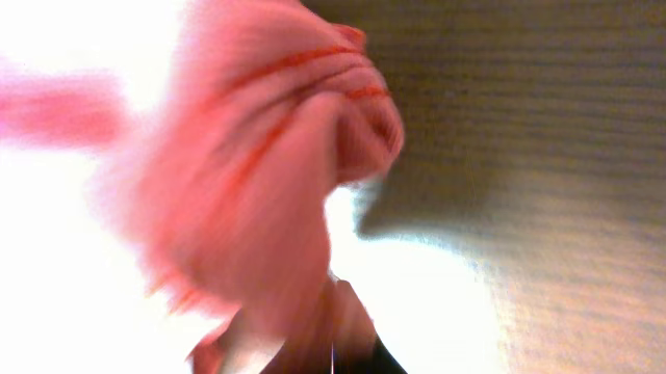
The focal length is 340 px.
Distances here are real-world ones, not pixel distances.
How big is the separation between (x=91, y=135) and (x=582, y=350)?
0.557 feet

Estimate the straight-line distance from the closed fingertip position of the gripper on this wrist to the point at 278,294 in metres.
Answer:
0.02

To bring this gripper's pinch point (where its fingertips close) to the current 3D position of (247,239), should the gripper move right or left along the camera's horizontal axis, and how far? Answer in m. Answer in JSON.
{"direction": "left", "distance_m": 0.025}

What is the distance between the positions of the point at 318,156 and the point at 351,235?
0.03 metres

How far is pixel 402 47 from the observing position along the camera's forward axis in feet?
0.30

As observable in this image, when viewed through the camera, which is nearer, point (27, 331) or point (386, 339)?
point (386, 339)

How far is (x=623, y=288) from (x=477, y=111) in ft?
0.21

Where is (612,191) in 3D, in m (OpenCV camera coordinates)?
(0.074, 0.002, 0.088)

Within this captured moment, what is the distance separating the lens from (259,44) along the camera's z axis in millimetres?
93

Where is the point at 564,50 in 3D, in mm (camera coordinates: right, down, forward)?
(57, -33, 82)

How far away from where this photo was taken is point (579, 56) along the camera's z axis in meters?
0.08

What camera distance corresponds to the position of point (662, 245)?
0.291 ft

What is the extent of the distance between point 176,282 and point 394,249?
0.245ft

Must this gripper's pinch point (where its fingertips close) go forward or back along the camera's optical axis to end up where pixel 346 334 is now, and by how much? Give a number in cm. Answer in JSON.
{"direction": "back", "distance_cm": 3.0}

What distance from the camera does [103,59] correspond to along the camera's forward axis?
102 mm

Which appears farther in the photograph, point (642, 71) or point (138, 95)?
point (138, 95)

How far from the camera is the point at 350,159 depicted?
10.1cm

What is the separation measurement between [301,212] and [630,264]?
0.304 ft

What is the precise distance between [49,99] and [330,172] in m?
0.10

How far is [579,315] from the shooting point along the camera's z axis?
10.0 centimetres

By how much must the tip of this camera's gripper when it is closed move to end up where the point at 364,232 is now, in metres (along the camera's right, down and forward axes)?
(0.011, -0.020, 0.014)

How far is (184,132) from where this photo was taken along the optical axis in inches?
4.00

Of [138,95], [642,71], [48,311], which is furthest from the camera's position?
[48,311]

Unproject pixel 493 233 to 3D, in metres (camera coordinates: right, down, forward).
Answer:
(0.048, 0.014, 0.099)

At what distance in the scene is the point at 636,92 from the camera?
0.08 metres

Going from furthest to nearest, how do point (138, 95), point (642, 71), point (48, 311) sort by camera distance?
1. point (48, 311)
2. point (138, 95)
3. point (642, 71)
